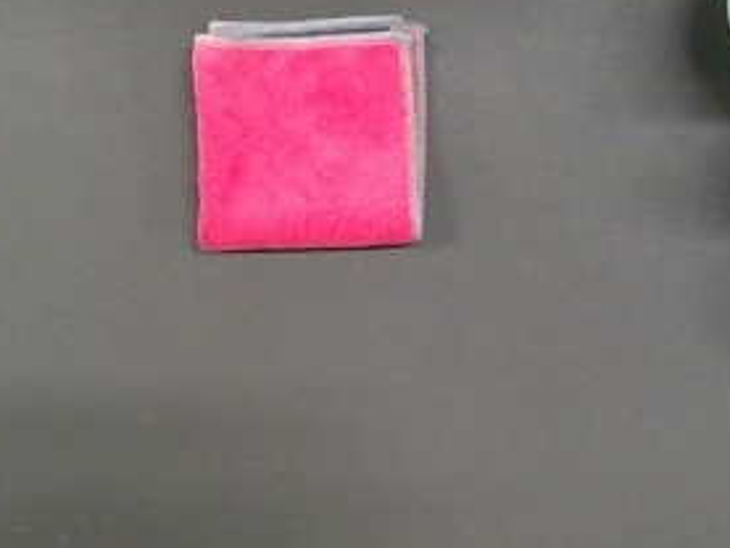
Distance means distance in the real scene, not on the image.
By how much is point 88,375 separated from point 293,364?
0.118 meters

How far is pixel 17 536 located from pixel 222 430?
14.0cm

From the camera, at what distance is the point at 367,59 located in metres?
0.532

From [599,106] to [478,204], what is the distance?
8.3 cm

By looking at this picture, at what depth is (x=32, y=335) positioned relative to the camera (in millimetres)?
579

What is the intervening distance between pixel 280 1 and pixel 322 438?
243mm

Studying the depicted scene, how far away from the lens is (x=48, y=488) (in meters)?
0.589

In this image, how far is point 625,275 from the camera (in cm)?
55.9

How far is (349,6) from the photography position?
54.8cm

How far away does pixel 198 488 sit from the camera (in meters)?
0.585

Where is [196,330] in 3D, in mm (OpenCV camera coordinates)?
(-95, 32, 574)

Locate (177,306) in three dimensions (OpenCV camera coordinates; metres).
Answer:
(-0.105, 0.019, 0.572)

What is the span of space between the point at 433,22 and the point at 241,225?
0.149m

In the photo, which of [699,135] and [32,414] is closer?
[699,135]

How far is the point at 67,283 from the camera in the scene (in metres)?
0.574

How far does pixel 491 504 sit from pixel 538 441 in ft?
0.149

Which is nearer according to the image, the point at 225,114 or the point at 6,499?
the point at 225,114

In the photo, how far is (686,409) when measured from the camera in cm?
56.6

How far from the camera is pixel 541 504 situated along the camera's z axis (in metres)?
0.577

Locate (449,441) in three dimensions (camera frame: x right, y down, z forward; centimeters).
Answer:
(4.7, 9.4, 57.5)
